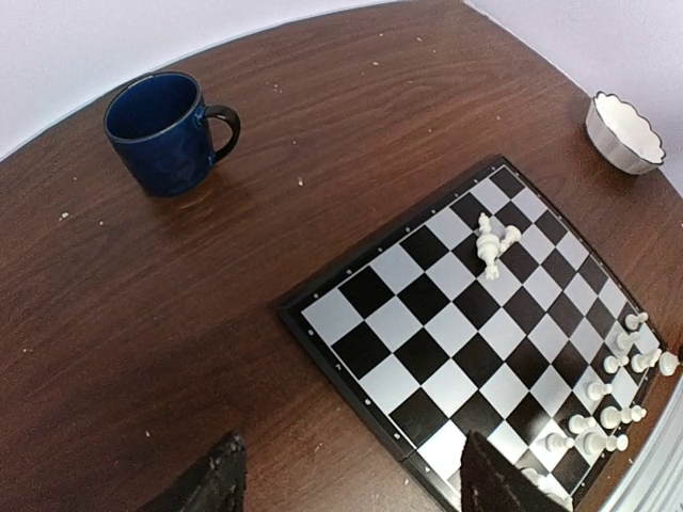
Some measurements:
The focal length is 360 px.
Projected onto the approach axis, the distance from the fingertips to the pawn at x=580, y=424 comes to 95 mm.
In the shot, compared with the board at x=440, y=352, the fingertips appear lower.
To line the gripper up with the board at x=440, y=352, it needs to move 63 mm right.
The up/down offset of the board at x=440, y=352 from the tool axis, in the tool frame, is 76 mm down.
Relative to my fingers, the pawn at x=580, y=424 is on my right.
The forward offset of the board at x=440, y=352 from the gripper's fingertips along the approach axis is 144 mm.
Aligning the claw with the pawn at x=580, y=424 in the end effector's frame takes 181 mm right and 123 mm down.
